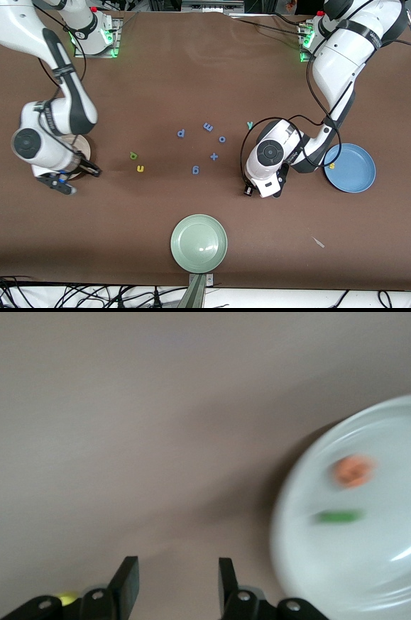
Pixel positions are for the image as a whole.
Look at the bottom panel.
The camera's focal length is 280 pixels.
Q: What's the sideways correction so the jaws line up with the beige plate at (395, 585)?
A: right by 7.5 in
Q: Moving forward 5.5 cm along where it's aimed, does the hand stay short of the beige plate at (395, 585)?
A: yes
